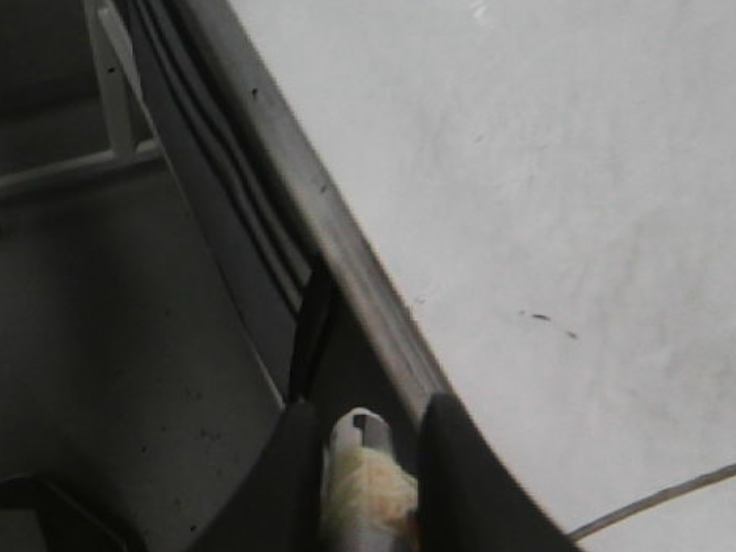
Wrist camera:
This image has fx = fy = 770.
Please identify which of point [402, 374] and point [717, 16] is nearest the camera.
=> Point [717, 16].
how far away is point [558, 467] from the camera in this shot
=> About 0.260 meters.
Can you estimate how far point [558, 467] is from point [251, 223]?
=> About 0.349 meters.
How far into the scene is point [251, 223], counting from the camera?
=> About 0.559 meters.
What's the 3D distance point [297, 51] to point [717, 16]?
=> About 0.172 meters.
